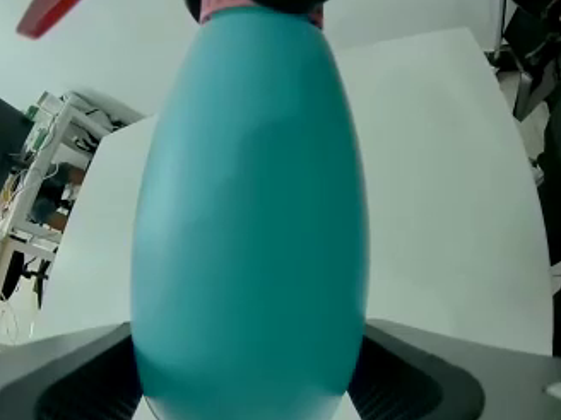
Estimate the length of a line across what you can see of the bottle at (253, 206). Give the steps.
True size ≈ 5.7 cm
Edge pixels: (137, 206), (365, 206)
Size in pixels = 365 − 137 = 228 px
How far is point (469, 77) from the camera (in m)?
0.204
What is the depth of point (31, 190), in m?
1.202
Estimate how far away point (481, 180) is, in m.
0.173
